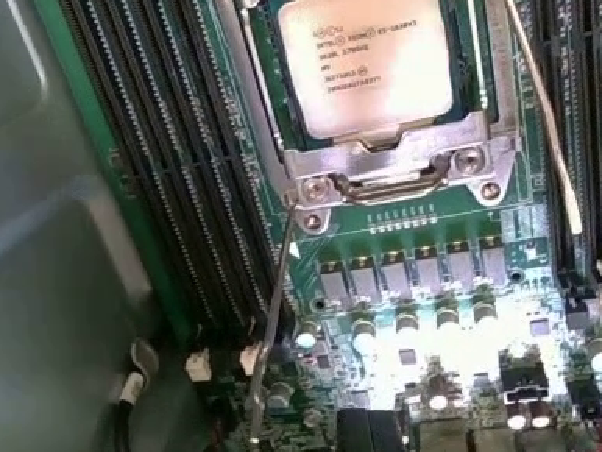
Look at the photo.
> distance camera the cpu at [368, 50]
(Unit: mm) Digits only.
167
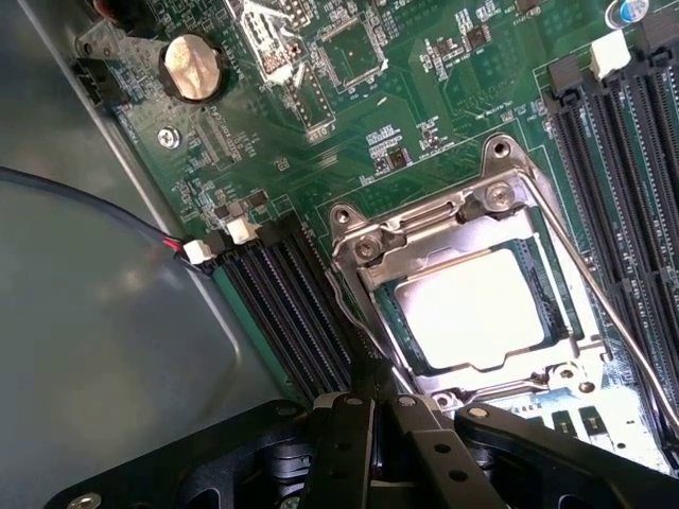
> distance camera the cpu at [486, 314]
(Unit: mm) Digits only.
144
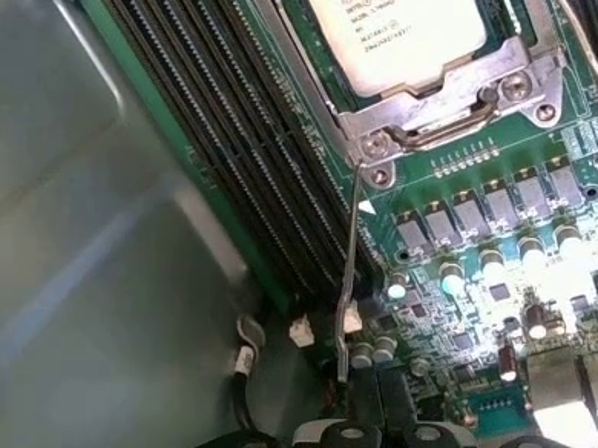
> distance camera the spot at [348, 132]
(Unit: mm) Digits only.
192
